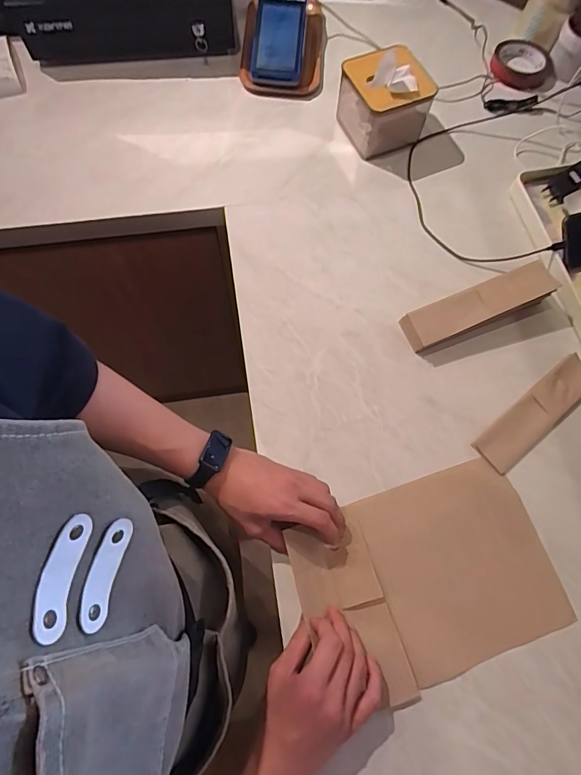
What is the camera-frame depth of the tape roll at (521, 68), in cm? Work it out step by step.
Edge pixels: (489, 65), (553, 65)
Real size across the view: about 11.1 cm
Size in the image = 553 - 489 = 64 px
Focal length: about 420 px
Distance from the camera = focal length * real size / size in the image = 420 * 11.1 / 64 = 72.8 cm
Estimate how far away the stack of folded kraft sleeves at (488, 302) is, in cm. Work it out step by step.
Edge pixels: (405, 337), (550, 273)
Real size across the view: about 21.1 cm
Size in the image = sqrt((550 - 405)^2 + (337 - 273)^2) = 158 px
Distance from the camera = focal length * real size / size in the image = 420 * 21.1 / 158 = 56.1 cm
